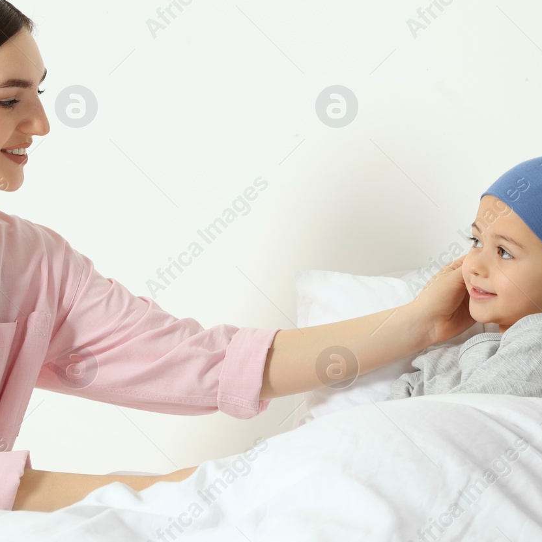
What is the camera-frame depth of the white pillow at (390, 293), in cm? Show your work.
Edge pixels: (297, 326), (484, 327)
Physical size parallel to the image plane ≈ 31.3 cm
Size in pixels = √((484 − 297)² + (327 − 326)²) = 187 px
Focal length ≈ 880 px
Depth = focal length × physical size / size in pixels = 880 × 31.3 / 187 = 147.3 cm
